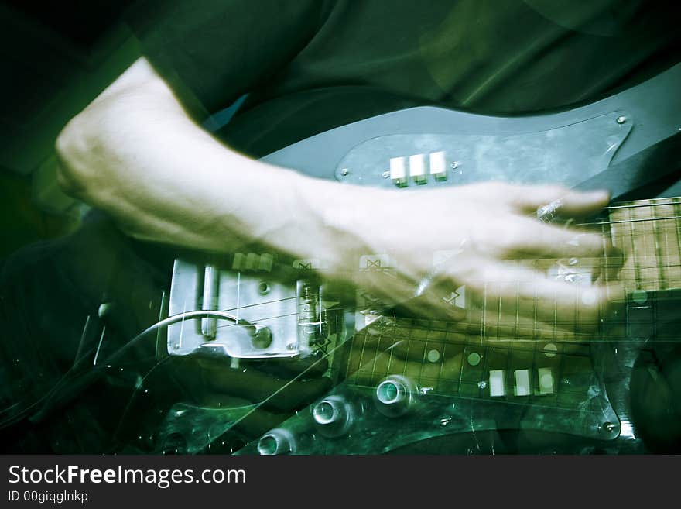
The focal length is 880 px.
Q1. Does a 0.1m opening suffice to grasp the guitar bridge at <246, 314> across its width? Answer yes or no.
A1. yes

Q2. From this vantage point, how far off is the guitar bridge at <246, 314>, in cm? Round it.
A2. 60cm

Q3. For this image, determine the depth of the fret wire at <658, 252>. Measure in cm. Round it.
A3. 55cm

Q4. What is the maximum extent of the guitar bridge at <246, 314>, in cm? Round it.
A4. 12cm

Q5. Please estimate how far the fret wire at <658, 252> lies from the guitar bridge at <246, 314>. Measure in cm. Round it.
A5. 27cm

